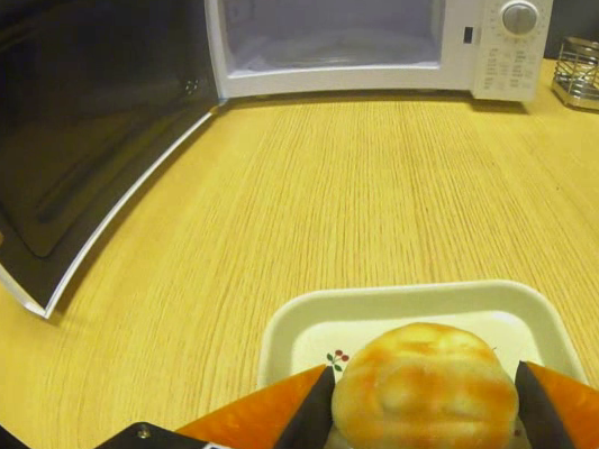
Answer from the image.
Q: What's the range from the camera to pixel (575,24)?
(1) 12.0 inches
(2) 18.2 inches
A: (2) 18.2 inches
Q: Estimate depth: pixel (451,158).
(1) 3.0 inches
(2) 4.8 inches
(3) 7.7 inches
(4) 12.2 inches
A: (4) 12.2 inches
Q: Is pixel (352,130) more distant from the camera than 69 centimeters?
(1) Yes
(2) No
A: (2) No
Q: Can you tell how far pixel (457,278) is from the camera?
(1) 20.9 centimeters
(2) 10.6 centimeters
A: (1) 20.9 centimeters
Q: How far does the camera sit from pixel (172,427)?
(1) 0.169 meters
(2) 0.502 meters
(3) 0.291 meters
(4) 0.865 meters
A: (1) 0.169 meters
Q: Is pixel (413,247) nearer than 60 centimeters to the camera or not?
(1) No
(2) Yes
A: (2) Yes
